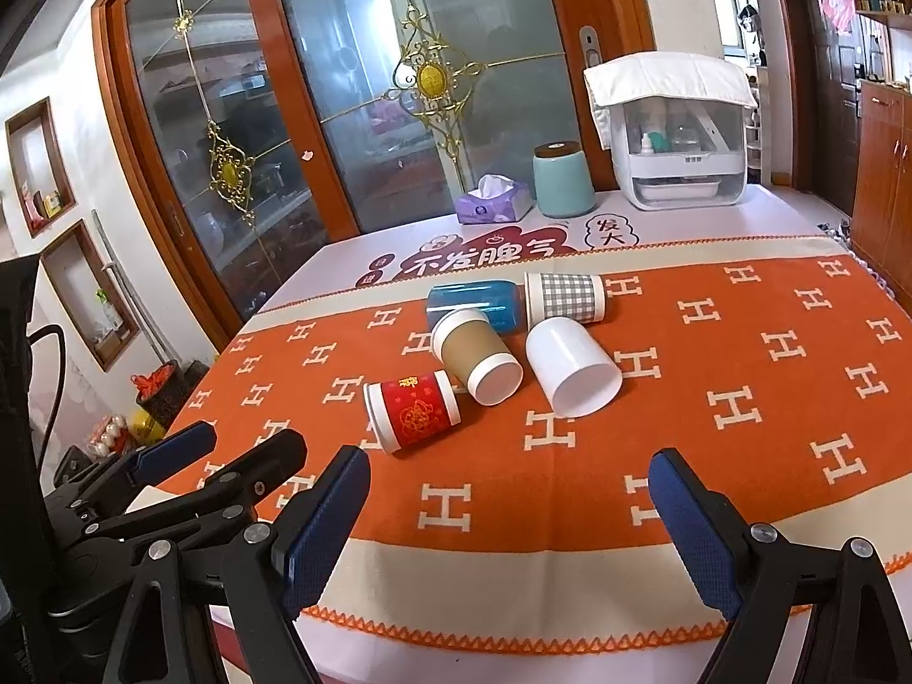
From the camera's viewpoint, would 'go left of the white cup at pixel [578, 377]' be a good hint for finding the red cup at pixel [413, 409]?
=> yes
To fill a windowsill from end to end, which would you need a smaller number of, the teal canister or the red cup at pixel [413, 409]?
=> the teal canister
Suppose the white cup at pixel [578, 377] slid a tiny bit left within the picture. Would its on-screen distance from the red cup at pixel [413, 409] grow?
=> no
When carrying the teal canister past obstacles, does the arm need less clearance than with the red cup at pixel [413, 409]?
=> no
